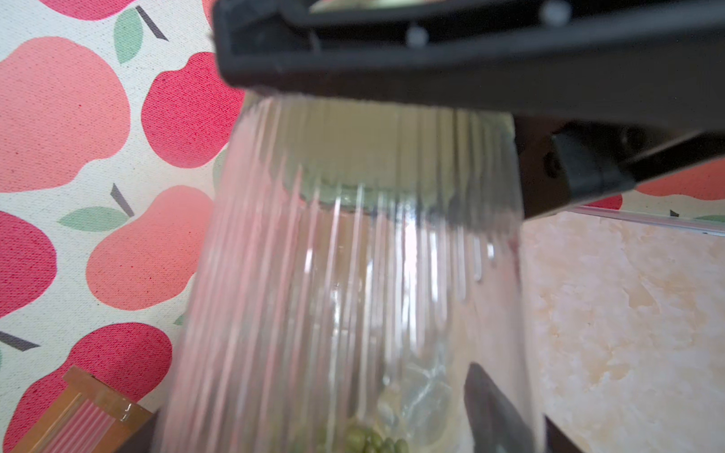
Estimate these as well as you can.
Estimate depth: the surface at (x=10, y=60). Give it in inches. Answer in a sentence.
The distance from the camera to the surface at (x=10, y=60) is 11.4 inches.
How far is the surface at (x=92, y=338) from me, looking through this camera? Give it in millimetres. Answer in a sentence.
Measured from the camera, the surface at (x=92, y=338) is 380 millimetres away.
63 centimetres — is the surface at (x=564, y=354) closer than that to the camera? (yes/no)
Yes
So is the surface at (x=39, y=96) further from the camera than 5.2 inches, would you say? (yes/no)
Yes
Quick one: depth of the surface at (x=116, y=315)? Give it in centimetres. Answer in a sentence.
The depth of the surface at (x=116, y=315) is 39.8 centimetres.
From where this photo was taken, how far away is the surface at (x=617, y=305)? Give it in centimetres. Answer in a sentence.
The estimated depth of the surface at (x=617, y=305) from the camera is 45.0 centimetres.
